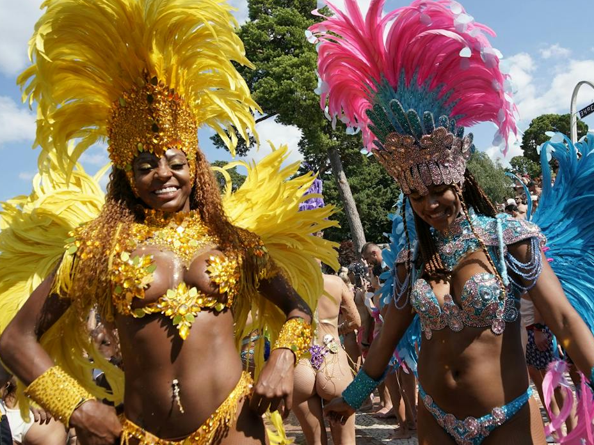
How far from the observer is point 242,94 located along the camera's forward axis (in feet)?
9.45

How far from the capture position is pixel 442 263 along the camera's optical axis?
2.46 metres

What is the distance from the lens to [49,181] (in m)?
3.19

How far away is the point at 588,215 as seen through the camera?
8.58ft

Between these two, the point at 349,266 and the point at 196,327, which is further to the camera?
the point at 349,266

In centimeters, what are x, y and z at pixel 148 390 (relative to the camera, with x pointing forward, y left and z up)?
(234, 60, -69)

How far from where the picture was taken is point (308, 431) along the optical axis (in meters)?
4.41

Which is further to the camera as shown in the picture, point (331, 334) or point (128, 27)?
point (331, 334)

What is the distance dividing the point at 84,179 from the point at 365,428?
5.56m

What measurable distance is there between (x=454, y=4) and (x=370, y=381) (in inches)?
71.7

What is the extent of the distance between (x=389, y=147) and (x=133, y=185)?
1.21 m

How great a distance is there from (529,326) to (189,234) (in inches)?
117

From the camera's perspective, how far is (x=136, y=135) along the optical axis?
2.54 meters

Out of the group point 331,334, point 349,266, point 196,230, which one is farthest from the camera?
point 349,266

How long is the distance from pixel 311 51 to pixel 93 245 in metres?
18.4

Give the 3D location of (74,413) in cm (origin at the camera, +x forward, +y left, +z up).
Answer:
(225, 85, -74)

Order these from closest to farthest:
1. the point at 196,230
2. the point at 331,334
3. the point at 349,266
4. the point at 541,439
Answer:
1. the point at 541,439
2. the point at 196,230
3. the point at 331,334
4. the point at 349,266

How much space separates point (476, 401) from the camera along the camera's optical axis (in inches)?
86.9

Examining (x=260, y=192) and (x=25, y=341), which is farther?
(x=260, y=192)

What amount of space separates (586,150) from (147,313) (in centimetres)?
228

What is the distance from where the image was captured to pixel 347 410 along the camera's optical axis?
2.66 metres

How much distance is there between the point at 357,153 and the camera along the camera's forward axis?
72.9 ft

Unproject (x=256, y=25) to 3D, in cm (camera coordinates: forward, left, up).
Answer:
(2003, 148, 736)
